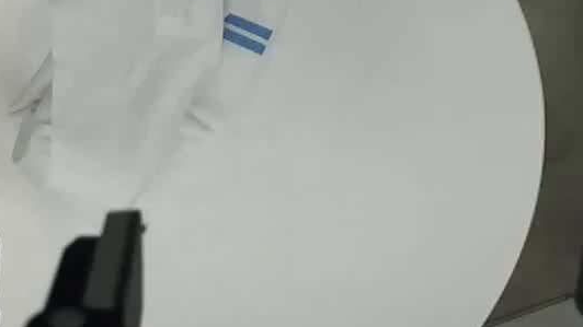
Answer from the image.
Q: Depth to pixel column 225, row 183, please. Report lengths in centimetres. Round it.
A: 79 cm
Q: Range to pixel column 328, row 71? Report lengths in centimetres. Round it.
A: 75 cm
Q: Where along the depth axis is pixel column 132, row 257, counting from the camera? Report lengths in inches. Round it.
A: 5 in
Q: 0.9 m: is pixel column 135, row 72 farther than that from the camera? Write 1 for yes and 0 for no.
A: 0
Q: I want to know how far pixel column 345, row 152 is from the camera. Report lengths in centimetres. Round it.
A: 80 cm
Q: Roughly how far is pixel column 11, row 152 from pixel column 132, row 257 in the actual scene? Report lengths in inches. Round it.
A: 25 in
